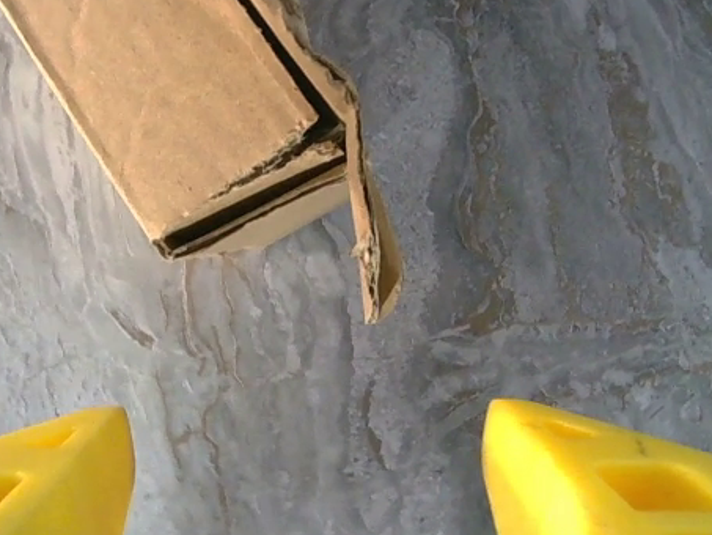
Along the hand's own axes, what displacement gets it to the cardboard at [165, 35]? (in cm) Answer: 3 centimetres to the left, 5 centimetres up and 8 centimetres forward
